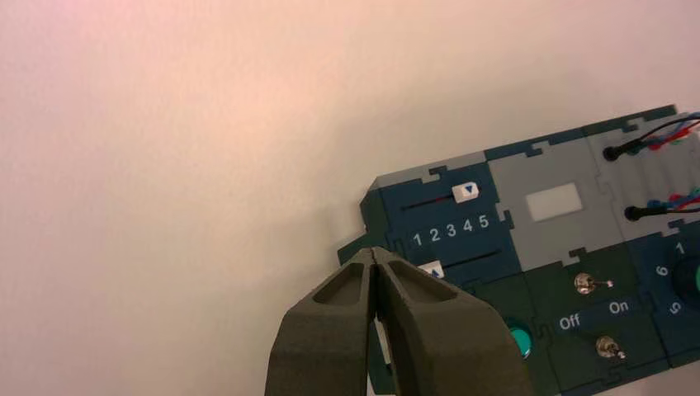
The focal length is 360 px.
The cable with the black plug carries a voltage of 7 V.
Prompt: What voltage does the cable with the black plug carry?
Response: It carries 7 V.

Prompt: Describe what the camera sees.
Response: A dark gripper at the bottom of the view is over a pale, plain surface. To the right is a control panel made of interlocking blue, green and grey pieces, with sliders and metal toggle switches. Several wires run across its upper right part.

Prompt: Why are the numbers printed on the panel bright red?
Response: The numbers printed on the panel are white, not red.

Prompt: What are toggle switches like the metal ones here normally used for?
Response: Turning something on or off

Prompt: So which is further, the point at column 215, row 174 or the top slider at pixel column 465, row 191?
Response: point at column 215, row 174

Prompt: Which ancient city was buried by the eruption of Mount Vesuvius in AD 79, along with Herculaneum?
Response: Pompeii was buried by the eruption along with Herculaneum.

